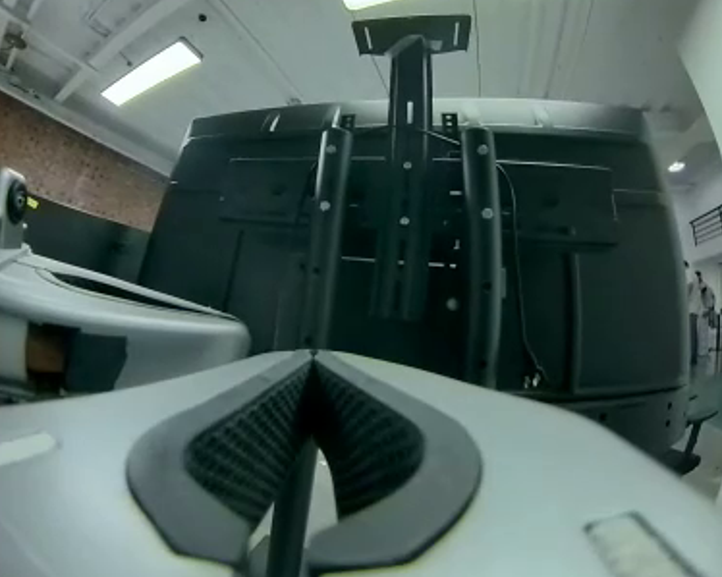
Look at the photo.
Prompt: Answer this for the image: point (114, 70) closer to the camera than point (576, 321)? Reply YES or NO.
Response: NO.

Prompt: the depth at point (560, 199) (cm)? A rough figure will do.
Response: 38

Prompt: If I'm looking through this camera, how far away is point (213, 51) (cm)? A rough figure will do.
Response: 145

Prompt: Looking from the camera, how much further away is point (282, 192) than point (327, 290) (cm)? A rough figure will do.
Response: 7

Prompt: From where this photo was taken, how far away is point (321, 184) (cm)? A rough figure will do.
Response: 39

